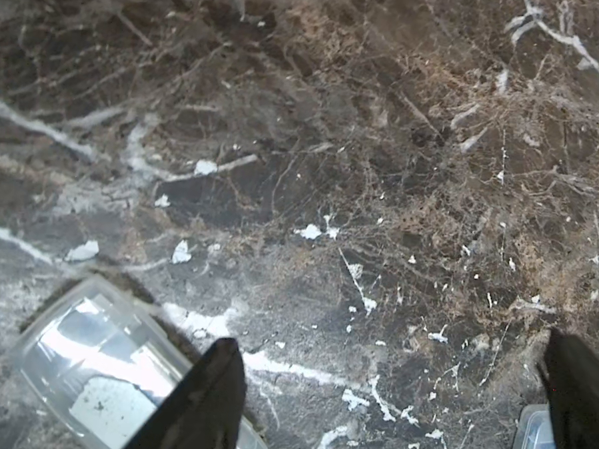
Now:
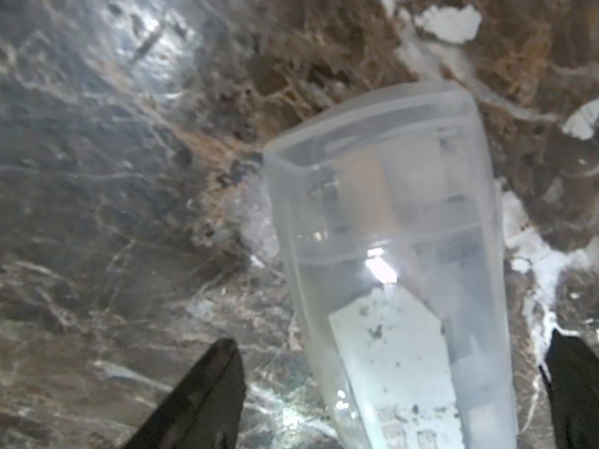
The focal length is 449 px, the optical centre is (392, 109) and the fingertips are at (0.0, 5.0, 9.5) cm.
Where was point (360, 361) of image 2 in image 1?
[99, 426]
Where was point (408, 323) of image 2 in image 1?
[114, 394]
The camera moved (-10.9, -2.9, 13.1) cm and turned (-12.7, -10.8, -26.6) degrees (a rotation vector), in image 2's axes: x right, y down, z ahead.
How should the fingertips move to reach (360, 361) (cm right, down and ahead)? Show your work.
Match in image 1: (99, 426)
Lens distortion: small
With the camera's turn undone = (99, 426) rotated by (12.7, 10.8, 26.6) degrees = (157, 162)
Shift in x = 157 - 360 = -203 px
Pixels from centre = 157 - 392 = -235 px
Depth = (focal length × move right - pixels from centre × move ahead) / shift = (449 × (-10.9) - (-235) × 13.1) / (-203) = (-4894.1 - (-3078.5)) / (-203) = -1815.6 / (-203) = 8.9 cm
Right of the camera ≈ -0.6 cm
Down from the camera ≈ 4.7 cm
From the fingertips = (right, down, depth) - fingertips = (-0.6, 4.7, 8.9) - (0.0, 5.0, 9.5) = (-0.6, -0.3, -0.6) cm
Is that point where the fingertips would close? yes
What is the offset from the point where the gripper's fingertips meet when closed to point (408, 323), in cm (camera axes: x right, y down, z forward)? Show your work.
Match in image 1: (114, 394)
Lens distortion: small
With the camera's turn undone = (114, 394) rotated by (12.7, 10.8, 26.6) degrees = (174, 146)
Shift in x = 174 - 408 = -234 px
Pixels from centre = 174 - 392 = -218 px
Depth = (focal length × move right - pixels from centre × move ahead) / shift = (449 × (-10.9) - (-218) × 13.1) / (-234) = (-4894.1 - (-2855.8)) / (-234) = -2038.3 / (-234) = 8.7 cm
Right of the camera ≈ 0.3 cm
Down from the camera ≈ 3.9 cm
From the fingertips = (right, down, depth) - fingertips = (0.3, 3.9, 8.7) - (0.0, 5.0, 9.5) = (0.3, -1.1, -0.8) cm
Is that point where the fingertips would close? maybe
